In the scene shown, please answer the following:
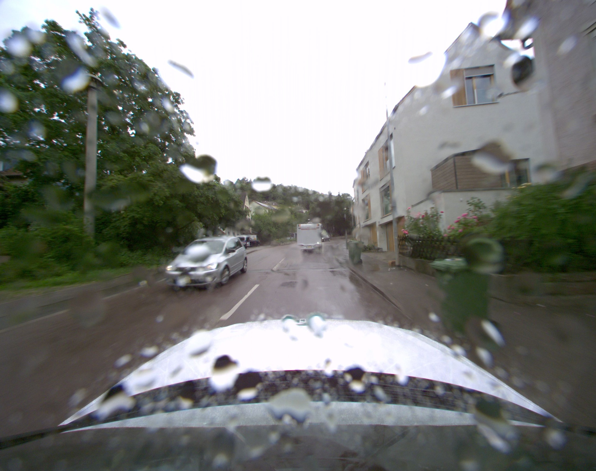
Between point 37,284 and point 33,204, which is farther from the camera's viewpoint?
point 33,204

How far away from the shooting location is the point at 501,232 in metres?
5.07

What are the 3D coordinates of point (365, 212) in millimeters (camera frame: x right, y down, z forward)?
(6506, -2172, 23109)

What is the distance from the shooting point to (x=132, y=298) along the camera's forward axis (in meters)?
5.72

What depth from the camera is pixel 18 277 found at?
26.1ft

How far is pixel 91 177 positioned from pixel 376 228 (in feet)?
67.4

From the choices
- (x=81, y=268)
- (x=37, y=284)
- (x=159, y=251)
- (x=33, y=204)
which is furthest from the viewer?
(x=33, y=204)

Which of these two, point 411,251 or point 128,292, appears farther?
point 411,251

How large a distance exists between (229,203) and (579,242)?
55.9 feet

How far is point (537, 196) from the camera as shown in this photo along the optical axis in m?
4.73

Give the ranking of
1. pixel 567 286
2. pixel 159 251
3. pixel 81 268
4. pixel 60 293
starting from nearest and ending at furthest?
pixel 567 286 → pixel 60 293 → pixel 81 268 → pixel 159 251

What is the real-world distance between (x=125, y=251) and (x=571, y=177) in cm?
1674

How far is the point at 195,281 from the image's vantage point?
22.5 feet

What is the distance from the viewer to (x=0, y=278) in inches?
305

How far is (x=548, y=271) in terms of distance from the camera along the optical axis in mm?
4327

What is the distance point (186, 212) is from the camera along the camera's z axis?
1217 centimetres

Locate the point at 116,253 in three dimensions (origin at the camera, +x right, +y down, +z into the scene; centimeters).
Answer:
(-983, 101, 1182)

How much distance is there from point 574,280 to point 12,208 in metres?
28.2

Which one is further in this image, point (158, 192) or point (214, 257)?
point (158, 192)

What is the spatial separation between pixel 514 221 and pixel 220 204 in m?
13.3

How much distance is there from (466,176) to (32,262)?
1851cm

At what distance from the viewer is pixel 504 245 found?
481cm

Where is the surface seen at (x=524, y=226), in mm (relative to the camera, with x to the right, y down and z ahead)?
(4572, -155, 4585)
